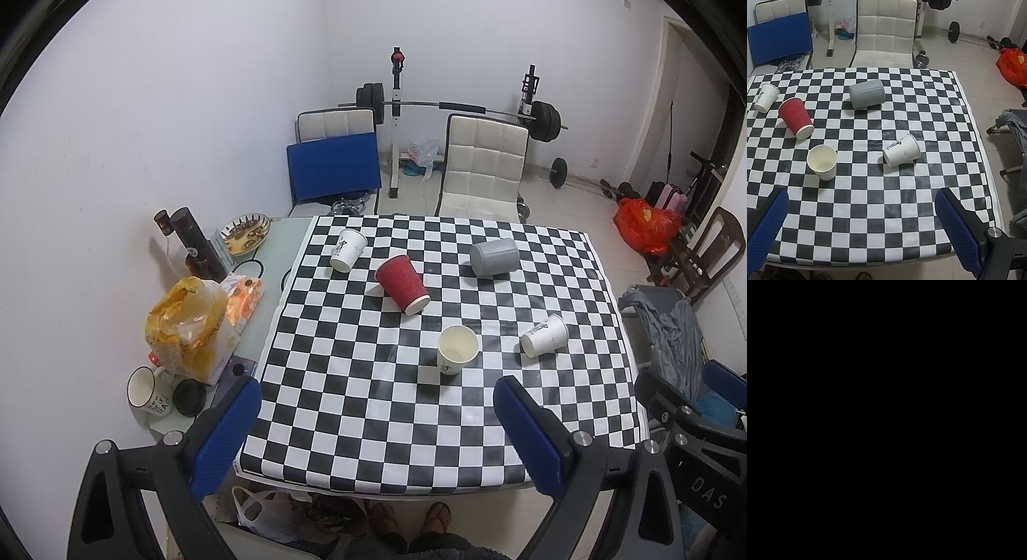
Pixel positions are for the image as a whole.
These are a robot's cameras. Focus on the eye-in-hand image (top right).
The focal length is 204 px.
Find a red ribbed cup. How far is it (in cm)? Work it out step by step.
Location: (796, 119)
Edge pixels: (786, 99), (804, 139)
Apparent size = sqrt((804 - 786)^2 + (139 - 99)^2) = 44 px
True size: about 13.3 cm
Depth = focal length * true size / apparent size = 204 * 13.3 / 44 = 61.7 cm
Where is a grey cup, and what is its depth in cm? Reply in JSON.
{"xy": [866, 94], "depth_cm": 63.6}
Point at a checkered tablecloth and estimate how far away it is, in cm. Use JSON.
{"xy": [863, 223], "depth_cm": 48.5}
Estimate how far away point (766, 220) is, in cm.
8.6
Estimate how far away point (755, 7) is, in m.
1.14
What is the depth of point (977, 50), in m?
2.29
